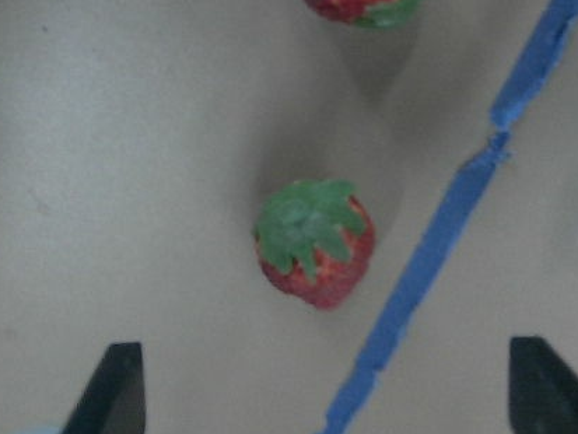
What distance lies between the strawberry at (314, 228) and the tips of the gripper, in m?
Approximately 0.032 m

